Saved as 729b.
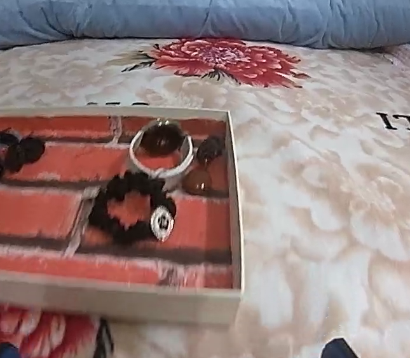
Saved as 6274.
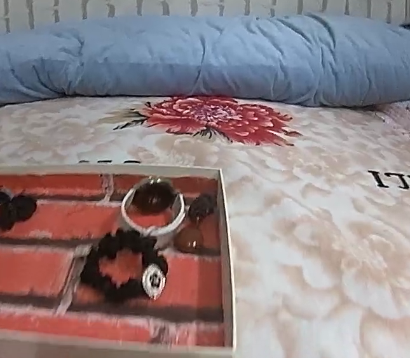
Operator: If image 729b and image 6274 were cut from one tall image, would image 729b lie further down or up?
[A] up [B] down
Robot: [B] down
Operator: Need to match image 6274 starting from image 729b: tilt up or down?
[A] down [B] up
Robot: [B] up
